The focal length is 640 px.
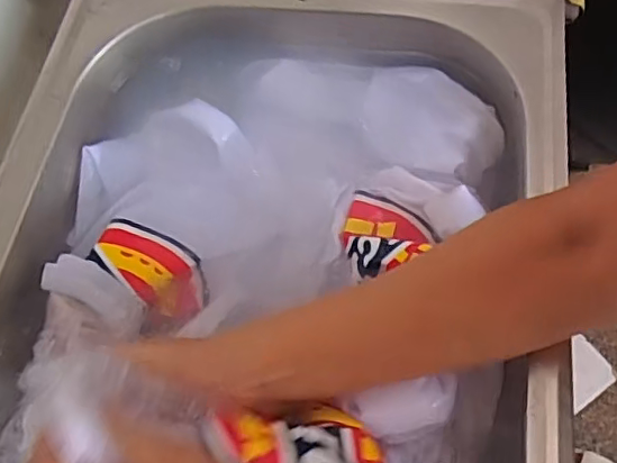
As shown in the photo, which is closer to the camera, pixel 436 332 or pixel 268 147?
pixel 436 332

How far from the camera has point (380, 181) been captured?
487 millimetres

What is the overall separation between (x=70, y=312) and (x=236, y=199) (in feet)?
0.469

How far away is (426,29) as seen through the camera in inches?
20.11

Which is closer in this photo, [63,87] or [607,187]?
[607,187]

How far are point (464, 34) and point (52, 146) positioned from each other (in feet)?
1.081

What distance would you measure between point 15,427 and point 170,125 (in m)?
0.249

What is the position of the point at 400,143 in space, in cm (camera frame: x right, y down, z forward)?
(7.4, -7.1, 50.8)

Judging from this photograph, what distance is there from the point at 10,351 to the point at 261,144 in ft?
0.768

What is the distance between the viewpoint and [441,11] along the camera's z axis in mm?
498

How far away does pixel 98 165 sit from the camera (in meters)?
0.521

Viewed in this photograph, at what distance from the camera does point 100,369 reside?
37.4 cm

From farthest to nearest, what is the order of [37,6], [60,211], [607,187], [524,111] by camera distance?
[37,6]
[60,211]
[524,111]
[607,187]

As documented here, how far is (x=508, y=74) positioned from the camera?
0.469 metres

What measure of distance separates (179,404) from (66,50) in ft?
1.017

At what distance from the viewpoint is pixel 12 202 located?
474 millimetres

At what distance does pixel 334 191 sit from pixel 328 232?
0.038 m

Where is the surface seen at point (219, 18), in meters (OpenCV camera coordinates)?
(-0.074, -0.178, 0.537)

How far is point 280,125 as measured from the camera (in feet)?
1.745

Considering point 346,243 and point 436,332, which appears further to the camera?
point 346,243

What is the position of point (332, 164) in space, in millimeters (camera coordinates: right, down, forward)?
(19, -54, 512)

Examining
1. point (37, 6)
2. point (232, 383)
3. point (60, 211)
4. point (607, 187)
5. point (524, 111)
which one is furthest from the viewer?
point (37, 6)

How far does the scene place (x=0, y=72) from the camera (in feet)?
1.990
